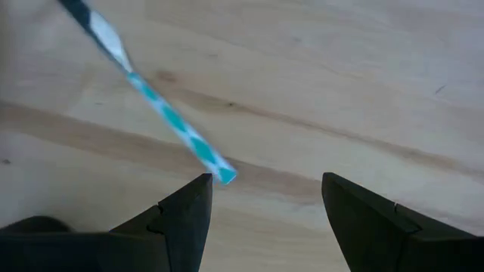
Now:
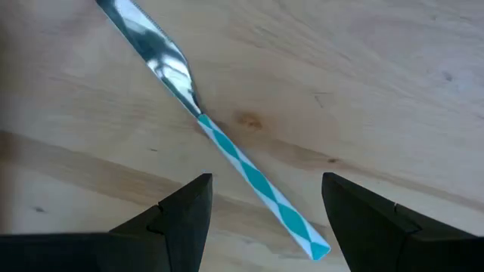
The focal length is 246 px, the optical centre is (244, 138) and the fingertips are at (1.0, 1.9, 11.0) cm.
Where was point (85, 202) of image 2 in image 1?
[46, 153]
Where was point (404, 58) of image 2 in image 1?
[267, 29]
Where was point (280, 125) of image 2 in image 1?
[190, 79]
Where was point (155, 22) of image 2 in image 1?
[98, 11]
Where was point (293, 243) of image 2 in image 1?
[203, 168]
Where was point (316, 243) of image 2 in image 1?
[225, 168]
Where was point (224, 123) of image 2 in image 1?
[149, 79]
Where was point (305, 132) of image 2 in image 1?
[207, 83]
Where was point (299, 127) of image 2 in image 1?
[203, 80]
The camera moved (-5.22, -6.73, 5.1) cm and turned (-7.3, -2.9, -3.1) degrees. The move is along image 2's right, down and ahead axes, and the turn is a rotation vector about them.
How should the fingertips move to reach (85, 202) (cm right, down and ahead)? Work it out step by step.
Match in image 1: (46, 153)
Lens distortion: small
Corrected for the turn = (46, 153) rotated by (7.3, 2.9, 3.1) degrees = (66, 112)
Shift in y = 112 - 202 = -90 px
Pixels from centre = 112 - 138 = -26 px
Depth = (focal length * move down - pixels from centre * move ahead) / shift = (246 * (-6.73) - (-26) * 5.1) / (-90) = (-1655.58 - (-132.6)) / (-90) = -1522.98 / (-90) = 16.9 cm
Right of the camera = (x - centre x) * depth / focal length = (85 - 244) * 16.9 / 246 = -10.9 cm
Down from the camera = (y - centre y) * depth / focal length = (202 - 138) * 16.9 / 246 = 4.4 cm
From the fingertips = (right, down, depth) - fingertips = (-10.9, 4.4, 16.9) - (1.0, 1.9, 11.0) = (-11.9, 2.5, 5.9) cm
Between the fingers? no
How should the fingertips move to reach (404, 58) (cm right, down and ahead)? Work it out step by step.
Match in image 1: (267, 29)
Lens distortion: small
Corrected for the turn = (267, 29) rotated by (7.3, 2.9, 3.1) degrees = (289, -10)
Shift in x = 289 - 404 = -115 px
Pixels from centre = 289 - 244 = 45 px
Depth = (focal length * move right - pixels from centre * move ahead) / shift = (246 * (-5.22) - 45 * 5.1) / (-115) = (-1284.12 - 229.5) / (-115) = -1513.62 / (-115) = 13.2 cm
Right of the camera ≈ 8.8 cm
Down from the camera ≈ -4.3 cm
From the fingertips = (right, down, depth) - fingertips = (8.8, -4.3, 13.2) - (1.0, 1.9, 11.0) = (7.8, -6.2, 2.2) cm
Between the fingers? no
